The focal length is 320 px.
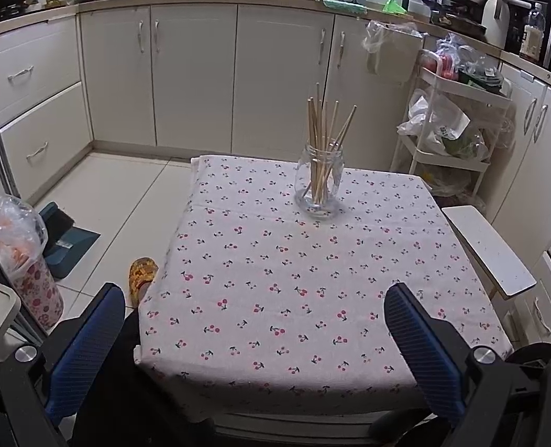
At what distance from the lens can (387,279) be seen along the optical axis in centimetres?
48.2

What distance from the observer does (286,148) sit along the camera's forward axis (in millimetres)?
1423

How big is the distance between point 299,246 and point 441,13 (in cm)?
120.3

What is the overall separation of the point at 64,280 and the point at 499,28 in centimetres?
205.3

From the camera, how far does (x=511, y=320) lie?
2.941 ft

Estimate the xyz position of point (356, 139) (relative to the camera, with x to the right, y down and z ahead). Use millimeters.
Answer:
(358, -360, 1348)

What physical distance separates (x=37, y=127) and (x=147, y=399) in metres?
1.21

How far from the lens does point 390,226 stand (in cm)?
58.8

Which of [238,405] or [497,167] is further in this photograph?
[497,167]

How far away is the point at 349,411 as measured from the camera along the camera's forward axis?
371mm

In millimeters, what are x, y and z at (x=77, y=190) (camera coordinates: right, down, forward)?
(-885, -136, 1245)

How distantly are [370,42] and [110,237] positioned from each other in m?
1.20

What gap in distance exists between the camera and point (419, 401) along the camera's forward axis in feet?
1.17

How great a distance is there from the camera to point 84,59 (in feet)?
3.84

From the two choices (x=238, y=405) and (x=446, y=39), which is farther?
(x=446, y=39)

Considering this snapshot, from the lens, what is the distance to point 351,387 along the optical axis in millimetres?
341

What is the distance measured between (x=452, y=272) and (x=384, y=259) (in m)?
0.13

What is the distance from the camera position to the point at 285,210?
1.932 ft

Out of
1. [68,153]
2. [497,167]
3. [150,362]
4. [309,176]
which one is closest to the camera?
[150,362]

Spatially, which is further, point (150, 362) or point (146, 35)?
point (146, 35)

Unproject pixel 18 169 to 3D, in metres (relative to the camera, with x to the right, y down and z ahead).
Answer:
(-0.983, -0.188, 0.937)

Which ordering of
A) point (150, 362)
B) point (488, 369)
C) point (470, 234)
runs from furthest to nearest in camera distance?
point (470, 234) > point (150, 362) > point (488, 369)

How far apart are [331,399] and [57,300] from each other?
0.81 metres
